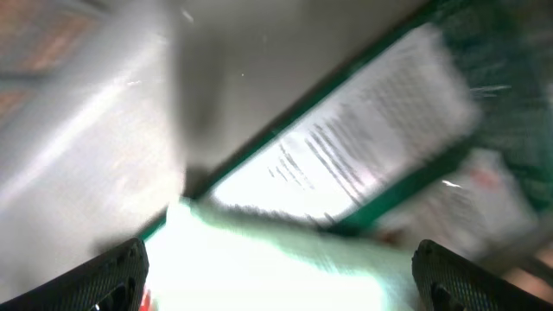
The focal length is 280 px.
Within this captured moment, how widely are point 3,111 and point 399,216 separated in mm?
173

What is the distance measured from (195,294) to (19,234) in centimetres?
8.8

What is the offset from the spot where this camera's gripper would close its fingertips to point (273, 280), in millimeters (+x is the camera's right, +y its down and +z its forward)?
(-1, 25, 36)

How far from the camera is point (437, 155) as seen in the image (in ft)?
0.428

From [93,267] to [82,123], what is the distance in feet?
0.233

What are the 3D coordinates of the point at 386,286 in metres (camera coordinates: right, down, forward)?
(0.053, 0.064, 0.137)

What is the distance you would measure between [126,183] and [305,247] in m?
0.087

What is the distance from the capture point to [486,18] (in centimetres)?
11.4

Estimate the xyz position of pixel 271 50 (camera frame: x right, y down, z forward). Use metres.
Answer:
(-0.003, -0.043, 0.114)

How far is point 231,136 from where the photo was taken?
123 mm

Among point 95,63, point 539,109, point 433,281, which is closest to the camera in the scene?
point 433,281

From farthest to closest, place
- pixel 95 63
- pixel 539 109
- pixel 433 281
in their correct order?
1. pixel 539 109
2. pixel 95 63
3. pixel 433 281

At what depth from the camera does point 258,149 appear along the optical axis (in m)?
0.125

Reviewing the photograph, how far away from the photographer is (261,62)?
0.377ft

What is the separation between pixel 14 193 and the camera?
12.5 cm

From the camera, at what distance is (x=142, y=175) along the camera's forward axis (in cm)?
12.7

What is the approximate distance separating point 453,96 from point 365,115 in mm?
40

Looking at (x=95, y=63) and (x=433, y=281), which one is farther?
(x=95, y=63)

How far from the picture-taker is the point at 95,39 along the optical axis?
0.104 meters

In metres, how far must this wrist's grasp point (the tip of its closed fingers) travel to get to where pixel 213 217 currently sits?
0.044

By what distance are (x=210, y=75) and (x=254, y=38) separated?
23 millimetres

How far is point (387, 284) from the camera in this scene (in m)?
0.137

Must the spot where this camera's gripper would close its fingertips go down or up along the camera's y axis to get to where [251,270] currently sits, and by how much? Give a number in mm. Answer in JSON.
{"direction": "down", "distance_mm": 19}

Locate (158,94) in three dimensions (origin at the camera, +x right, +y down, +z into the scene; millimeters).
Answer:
(-50, -25, 116)

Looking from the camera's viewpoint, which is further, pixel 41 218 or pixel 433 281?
pixel 41 218

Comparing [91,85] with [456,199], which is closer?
[91,85]

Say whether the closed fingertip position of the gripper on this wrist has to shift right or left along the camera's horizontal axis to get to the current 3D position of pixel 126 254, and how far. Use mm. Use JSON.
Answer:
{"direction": "left", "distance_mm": 45}
